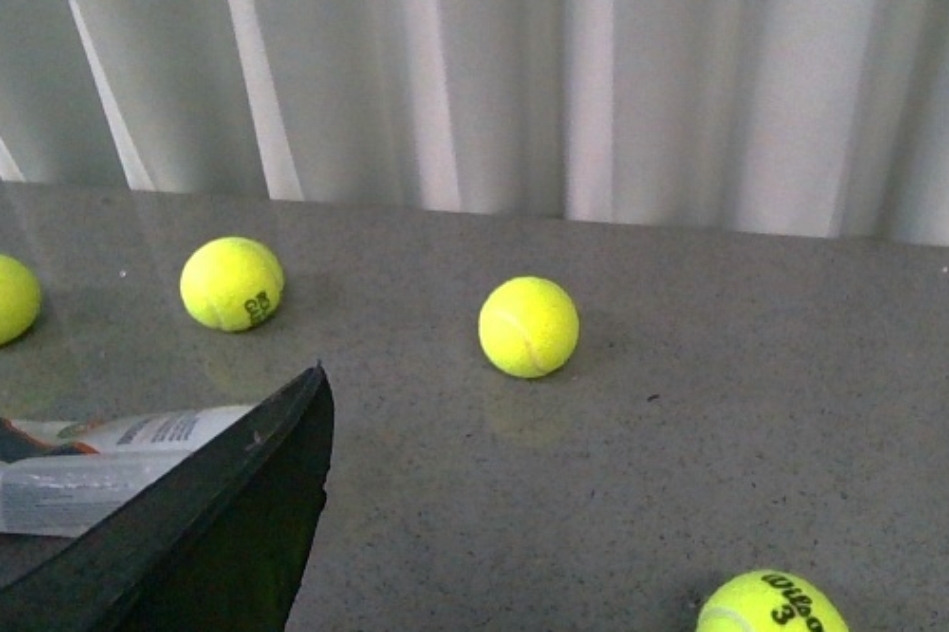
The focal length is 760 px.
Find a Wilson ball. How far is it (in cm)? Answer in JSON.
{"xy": [777, 625], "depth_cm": 30.7}
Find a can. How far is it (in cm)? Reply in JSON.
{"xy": [80, 462], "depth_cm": 36.9}
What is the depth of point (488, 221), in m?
0.719
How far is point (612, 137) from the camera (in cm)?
66.3
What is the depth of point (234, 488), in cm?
7.5
